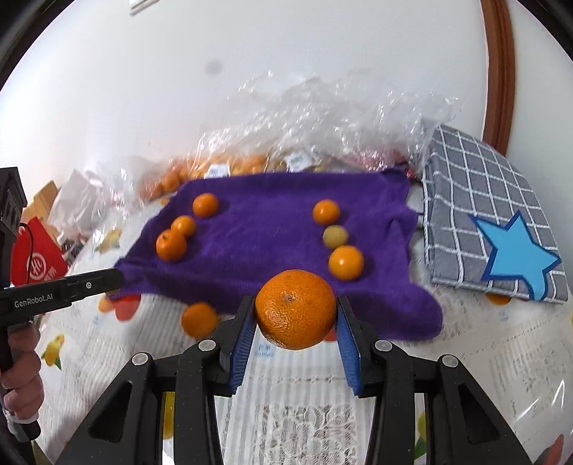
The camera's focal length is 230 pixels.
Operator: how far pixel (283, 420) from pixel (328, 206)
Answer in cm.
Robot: About 23.2 cm, straight-line.
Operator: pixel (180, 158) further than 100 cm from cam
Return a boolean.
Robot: false
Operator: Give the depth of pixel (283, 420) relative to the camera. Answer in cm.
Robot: 13.1 cm or so.
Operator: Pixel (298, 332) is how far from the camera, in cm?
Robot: 9.8 cm.
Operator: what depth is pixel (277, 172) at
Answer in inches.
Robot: It's 13.7 in away.
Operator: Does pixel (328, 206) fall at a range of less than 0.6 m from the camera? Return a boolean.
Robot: true
